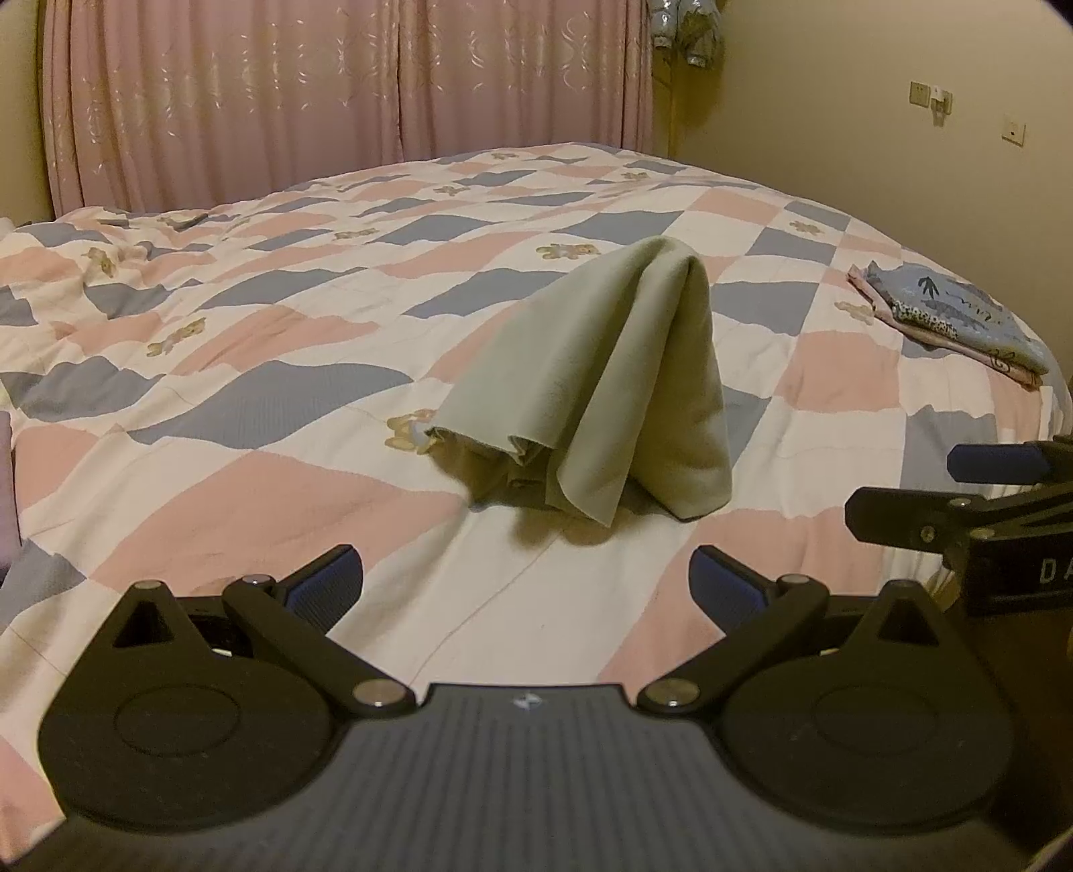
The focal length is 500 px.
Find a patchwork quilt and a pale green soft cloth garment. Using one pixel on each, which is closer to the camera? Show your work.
Patchwork quilt: pixel (218, 383), depth ~ 36.1 cm
Pale green soft cloth garment: pixel (597, 386), depth ~ 23.4 cm
Comparison: 23.4 < 36.1
Closer: pale green soft cloth garment
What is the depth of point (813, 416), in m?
0.34
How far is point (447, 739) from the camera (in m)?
0.05
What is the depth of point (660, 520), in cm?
26.5
